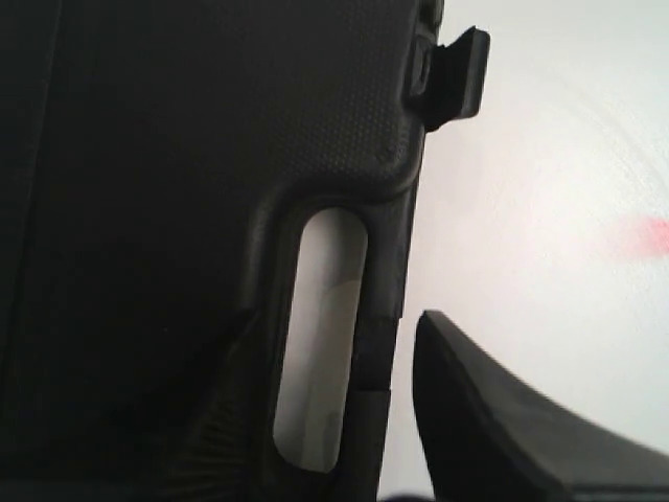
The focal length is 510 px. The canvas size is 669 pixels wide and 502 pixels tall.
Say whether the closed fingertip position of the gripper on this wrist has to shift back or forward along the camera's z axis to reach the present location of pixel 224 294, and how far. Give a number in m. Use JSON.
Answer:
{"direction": "forward", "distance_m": 0.032}

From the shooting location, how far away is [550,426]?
70mm

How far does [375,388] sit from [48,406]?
3.88 inches

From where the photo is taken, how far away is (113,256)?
15.4cm

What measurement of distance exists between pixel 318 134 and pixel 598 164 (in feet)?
0.376

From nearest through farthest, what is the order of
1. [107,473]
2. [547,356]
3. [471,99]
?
[107,473], [471,99], [547,356]

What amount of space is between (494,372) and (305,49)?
10.4 centimetres

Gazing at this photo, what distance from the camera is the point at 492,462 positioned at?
6.7cm

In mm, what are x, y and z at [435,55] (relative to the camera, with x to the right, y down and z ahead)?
(31, -53, 157)

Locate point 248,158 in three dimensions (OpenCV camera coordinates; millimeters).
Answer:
(-25, -21, 151)

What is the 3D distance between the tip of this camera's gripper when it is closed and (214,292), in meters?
0.051

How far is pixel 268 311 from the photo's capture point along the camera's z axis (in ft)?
0.520

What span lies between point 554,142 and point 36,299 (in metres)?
0.186

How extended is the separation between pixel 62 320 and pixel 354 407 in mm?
93

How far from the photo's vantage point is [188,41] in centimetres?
15.2

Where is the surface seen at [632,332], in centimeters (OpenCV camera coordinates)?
(11.1, 3.8, 19.3)

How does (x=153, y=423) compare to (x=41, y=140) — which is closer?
(x=153, y=423)

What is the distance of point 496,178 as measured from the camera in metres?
0.198

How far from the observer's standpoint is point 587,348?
194 mm

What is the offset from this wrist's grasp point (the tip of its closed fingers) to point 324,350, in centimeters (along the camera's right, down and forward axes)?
(-0.5, 1.3, 7.8)

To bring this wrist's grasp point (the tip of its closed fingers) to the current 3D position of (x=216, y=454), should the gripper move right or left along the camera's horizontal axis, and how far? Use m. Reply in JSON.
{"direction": "left", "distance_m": 0.019}

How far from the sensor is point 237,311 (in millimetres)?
152

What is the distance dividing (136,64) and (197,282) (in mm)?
67

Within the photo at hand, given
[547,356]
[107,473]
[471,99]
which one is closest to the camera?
[107,473]

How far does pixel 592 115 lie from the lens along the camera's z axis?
197mm

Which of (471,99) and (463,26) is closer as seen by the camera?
(471,99)

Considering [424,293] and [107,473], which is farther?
[424,293]
